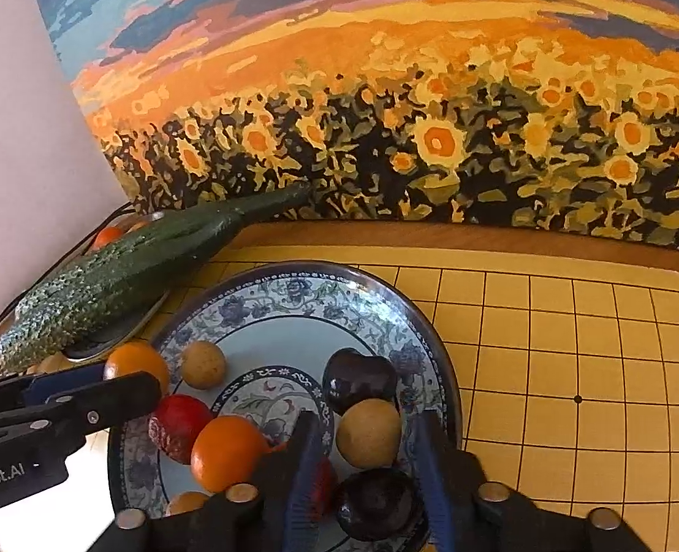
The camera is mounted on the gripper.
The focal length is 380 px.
1. How far from the camera would you say the spot at (607, 281) is? In cm, please.
16.2 cm
2. Say the depth of the spot at (303, 143). In cm, please.
21.7 cm
3. The spot at (611, 91) closer than 24 cm to the lens? (Y/N)
Y
4. Depth reading at the spot at (529, 262)? In cm, please.
18.4 cm
5. Please report the distance between the lens and the spot at (534, 459). In cm, please.
12.1 cm
6. Compare the depth of the spot at (401, 536) and the spot at (497, 415). Which is farther?
the spot at (497, 415)
7. how far apart the spot at (497, 415) and the spot at (534, 459)
In cm, please.
2.5 cm
